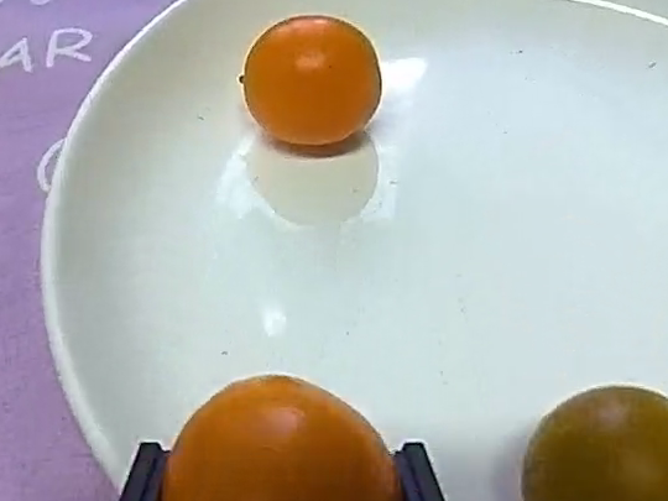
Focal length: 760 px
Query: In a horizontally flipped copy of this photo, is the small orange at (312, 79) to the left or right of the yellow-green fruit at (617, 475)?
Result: right
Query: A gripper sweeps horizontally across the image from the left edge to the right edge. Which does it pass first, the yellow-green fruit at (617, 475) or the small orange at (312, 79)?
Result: the small orange
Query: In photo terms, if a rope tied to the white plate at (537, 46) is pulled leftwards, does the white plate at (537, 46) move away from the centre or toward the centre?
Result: toward the centre
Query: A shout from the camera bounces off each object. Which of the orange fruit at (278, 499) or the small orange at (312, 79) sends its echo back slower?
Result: the small orange
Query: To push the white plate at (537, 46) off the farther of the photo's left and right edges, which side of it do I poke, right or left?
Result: right
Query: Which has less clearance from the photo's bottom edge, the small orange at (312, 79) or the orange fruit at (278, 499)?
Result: the orange fruit
